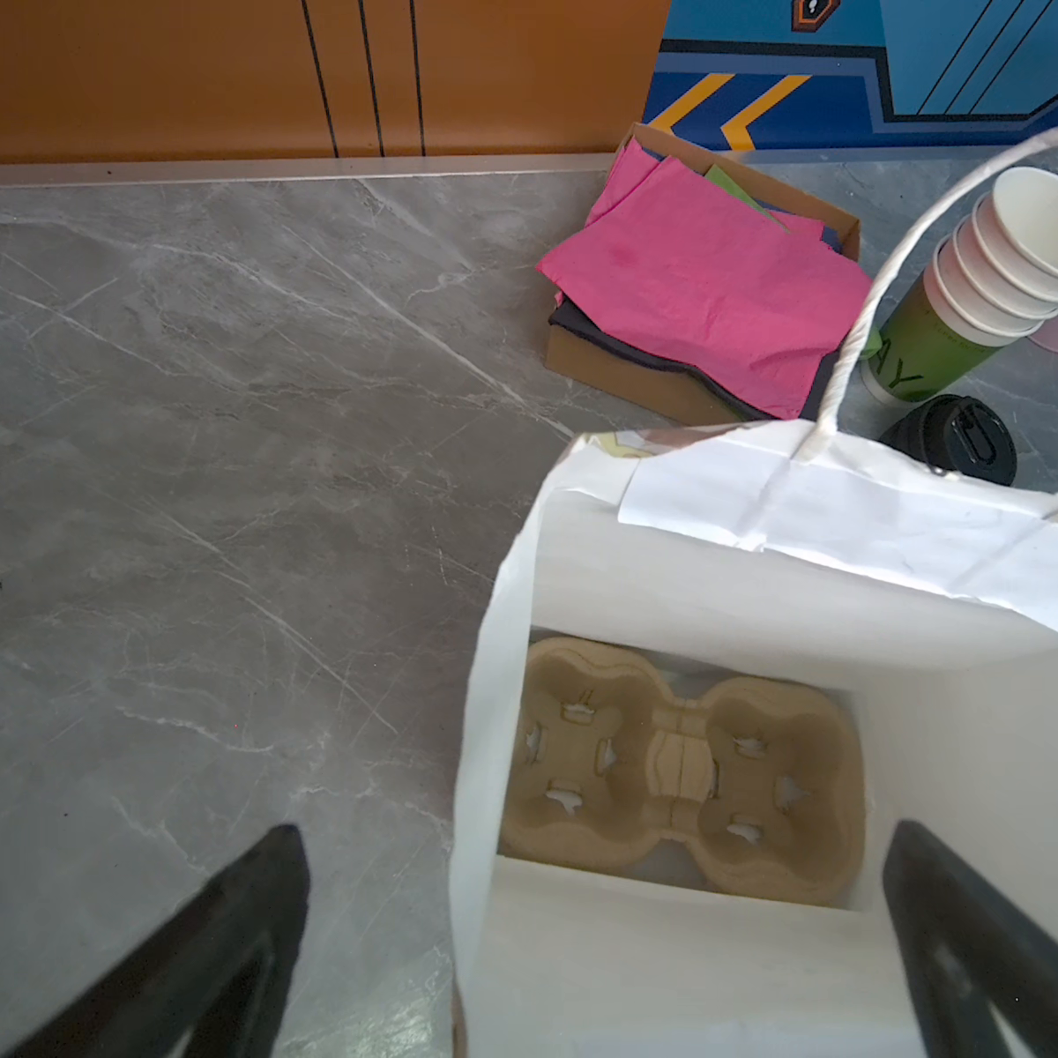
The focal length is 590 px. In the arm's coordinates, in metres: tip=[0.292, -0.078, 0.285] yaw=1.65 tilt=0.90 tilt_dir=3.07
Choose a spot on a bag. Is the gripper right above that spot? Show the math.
Bag: at (958, 600)
Where the gripper would land: (510, 821)
Gap right in the image ≈ 0.140 m
Gap up in the image ≈ 0.065 m
Image right, in the arm's axes = (cos(yaw), sin(yaw)) = (cos(1.65), sin(1.65)) = (-0.079, 0.997)
Image up, in the arm's axes = (-sin(yaw), cos(yaw)) = (-0.997, -0.079)
Move = gap right × image right + gap up × image up = 0.140 × (-0.079, 0.997) + 0.065 × (-0.997, -0.079) = (-0.076, 0.134) m
New position = tip + move = (0.292, -0.078) + (-0.076, 0.134) = (0.216, 0.056) m
Distance to move = √((-0.076)² + 0.134²) = 0.154 m
Lined up (within 0.02 m)? 0.154 ≥ 0.02, so no
